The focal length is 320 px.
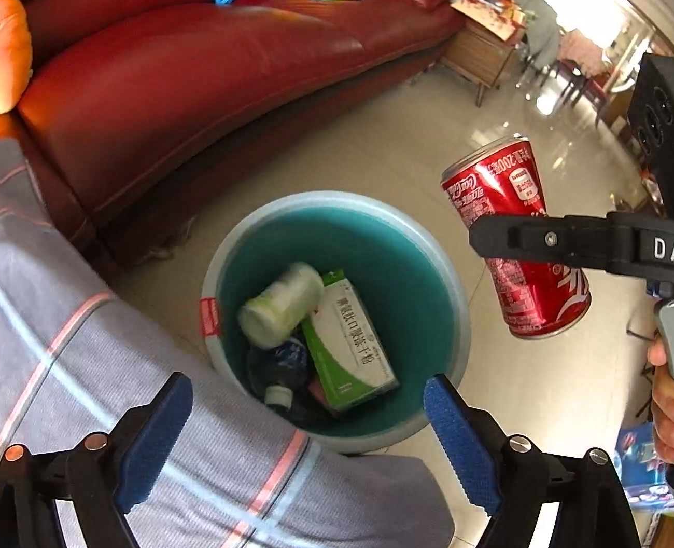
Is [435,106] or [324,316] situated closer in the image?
[324,316]

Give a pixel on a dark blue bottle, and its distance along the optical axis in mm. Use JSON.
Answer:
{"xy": [284, 371], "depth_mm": 338}

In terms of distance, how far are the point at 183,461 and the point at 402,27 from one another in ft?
3.905

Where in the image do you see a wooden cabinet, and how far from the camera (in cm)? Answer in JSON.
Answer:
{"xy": [476, 54], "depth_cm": 124.4}

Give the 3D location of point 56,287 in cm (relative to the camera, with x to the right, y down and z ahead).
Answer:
(-17.9, 0.6, 14.6)

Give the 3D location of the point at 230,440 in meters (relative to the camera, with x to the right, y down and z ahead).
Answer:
(-0.053, 0.084, 0.139)

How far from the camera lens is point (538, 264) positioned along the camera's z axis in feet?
0.403

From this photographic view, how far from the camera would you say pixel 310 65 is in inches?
21.88

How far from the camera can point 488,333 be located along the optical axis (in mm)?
803

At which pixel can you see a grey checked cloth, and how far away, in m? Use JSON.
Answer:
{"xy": [55, 319], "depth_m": 0.137}

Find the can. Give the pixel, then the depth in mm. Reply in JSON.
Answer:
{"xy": [513, 184], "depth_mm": 118}

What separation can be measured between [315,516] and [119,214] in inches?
19.15

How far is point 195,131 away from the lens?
1.394 ft

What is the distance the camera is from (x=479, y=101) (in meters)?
1.490

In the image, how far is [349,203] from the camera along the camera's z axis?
30.9 cm

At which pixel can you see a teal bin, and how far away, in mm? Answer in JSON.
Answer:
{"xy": [315, 199], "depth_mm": 300}

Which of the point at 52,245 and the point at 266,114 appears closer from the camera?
the point at 52,245

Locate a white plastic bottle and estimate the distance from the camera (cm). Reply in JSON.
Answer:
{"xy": [281, 303], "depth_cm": 31.4}

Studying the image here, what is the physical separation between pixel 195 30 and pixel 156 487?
72.3 cm

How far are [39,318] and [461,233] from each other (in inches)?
39.80

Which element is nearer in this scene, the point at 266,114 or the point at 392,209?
the point at 392,209

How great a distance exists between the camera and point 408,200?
0.953 meters

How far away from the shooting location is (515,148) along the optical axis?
11.7 cm
